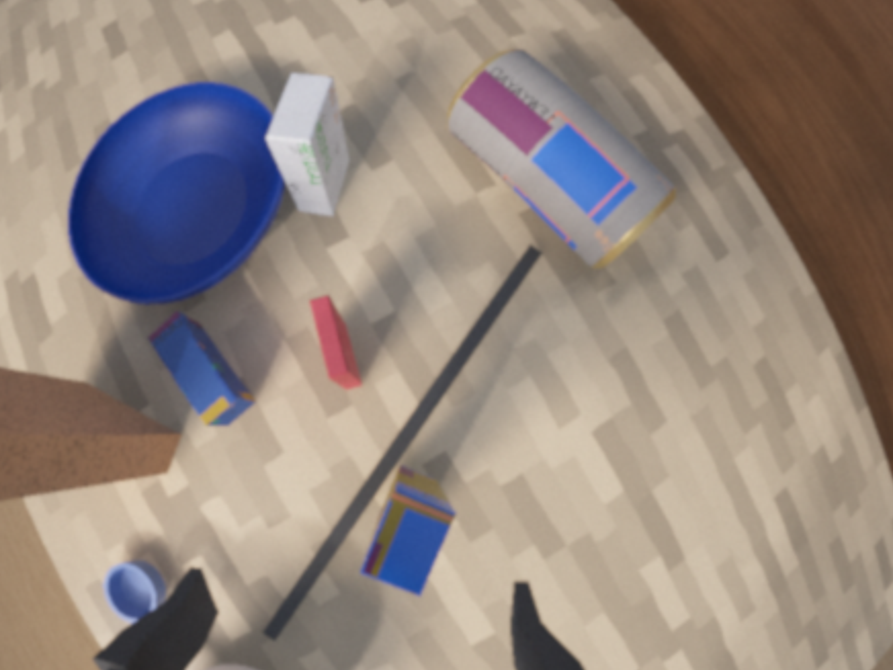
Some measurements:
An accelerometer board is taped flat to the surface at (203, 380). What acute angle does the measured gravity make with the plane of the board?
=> 90 deg.
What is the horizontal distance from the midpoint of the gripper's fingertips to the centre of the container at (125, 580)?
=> 150 millimetres.
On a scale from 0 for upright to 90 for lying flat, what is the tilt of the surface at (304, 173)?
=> 0 deg.
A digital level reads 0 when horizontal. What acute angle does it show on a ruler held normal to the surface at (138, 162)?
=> 56 deg.
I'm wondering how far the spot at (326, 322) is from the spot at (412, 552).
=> 104 millimetres.
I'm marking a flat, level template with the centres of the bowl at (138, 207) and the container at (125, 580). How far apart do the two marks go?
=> 231 millimetres.
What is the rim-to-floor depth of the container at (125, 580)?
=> 14 millimetres.
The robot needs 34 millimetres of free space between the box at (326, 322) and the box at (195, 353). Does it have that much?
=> Yes.
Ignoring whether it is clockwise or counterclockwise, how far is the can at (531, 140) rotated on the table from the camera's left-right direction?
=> 46 deg.
